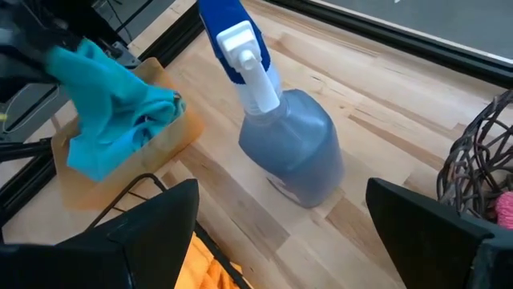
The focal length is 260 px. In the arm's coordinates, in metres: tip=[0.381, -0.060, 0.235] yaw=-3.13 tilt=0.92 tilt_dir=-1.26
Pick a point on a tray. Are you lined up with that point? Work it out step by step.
Tray: at (173, 138)
Going straight down, the gripper lands at: (343, 253)
Gap right in the image: about -0.244 m
Gap up in the image: about 0.182 m
Image right, in the arm's axes = (cos(yaw), sin(yaw)) = (cos(-3.13), sin(-3.13)) = (-1.000, -0.012)
Image up, in the arm's axes = (-sin(yaw), cos(yaw)) = (0.012, -1.000)
Move = gap right * image right + gap up * image up = -0.244 * (-1.000, -0.012) + 0.182 * (0.012, -1.000) = (0.246, -0.179) m
Goal = tip + move = (0.381, -0.060) + (0.246, -0.179) = (0.627, -0.239) m
Distance to move = sqrt(0.246^2 + (-0.179)^2) = 0.304 m
Lined up (within 0.02 m)? 0.304 >= 0.02, so no
